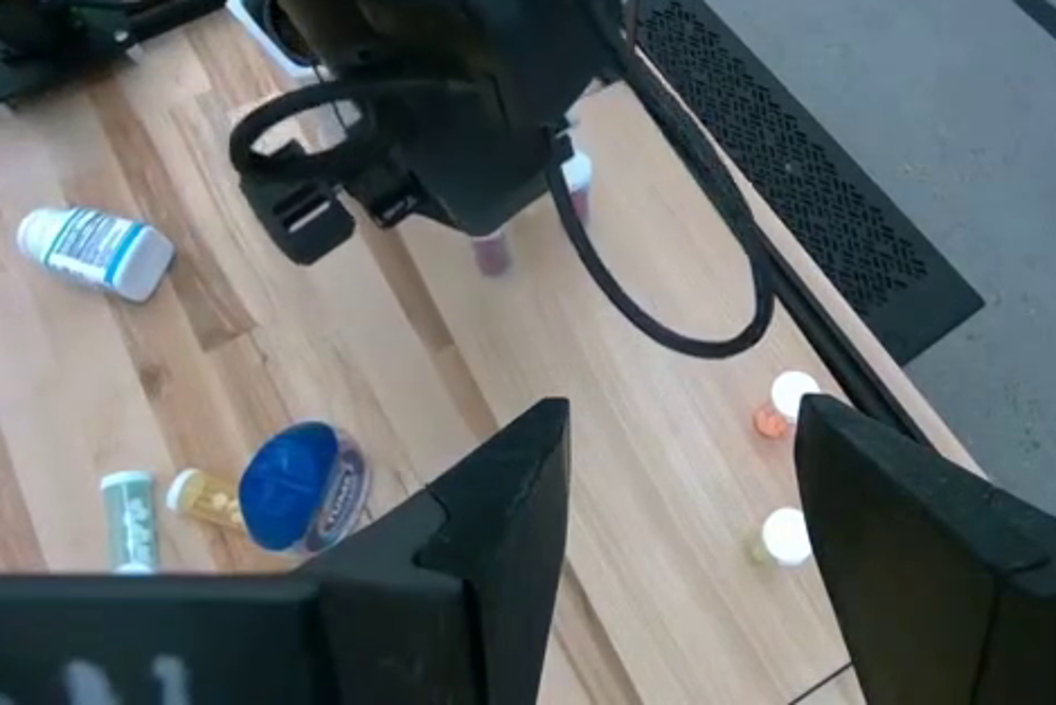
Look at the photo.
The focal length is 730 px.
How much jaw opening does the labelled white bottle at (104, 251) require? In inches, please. 1.9in
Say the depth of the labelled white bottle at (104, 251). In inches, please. 19.2in
